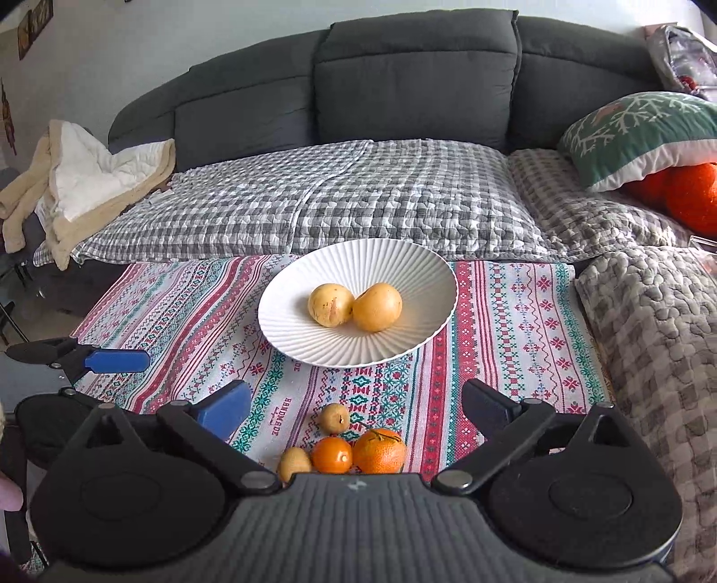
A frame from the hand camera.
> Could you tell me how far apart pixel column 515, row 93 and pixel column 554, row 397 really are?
79.1 cm
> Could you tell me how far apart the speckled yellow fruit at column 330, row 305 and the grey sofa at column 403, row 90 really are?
70.5 cm
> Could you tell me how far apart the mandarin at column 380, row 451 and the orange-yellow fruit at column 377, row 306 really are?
14.6 cm
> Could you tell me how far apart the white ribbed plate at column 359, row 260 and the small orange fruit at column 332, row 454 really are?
25.3 cm
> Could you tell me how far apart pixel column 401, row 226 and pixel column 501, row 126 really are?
54.3 cm
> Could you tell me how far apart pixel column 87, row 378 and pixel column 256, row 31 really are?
128.8 cm
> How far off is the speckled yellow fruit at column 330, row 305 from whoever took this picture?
33.6 cm
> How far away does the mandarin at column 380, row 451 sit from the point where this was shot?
21.6 cm
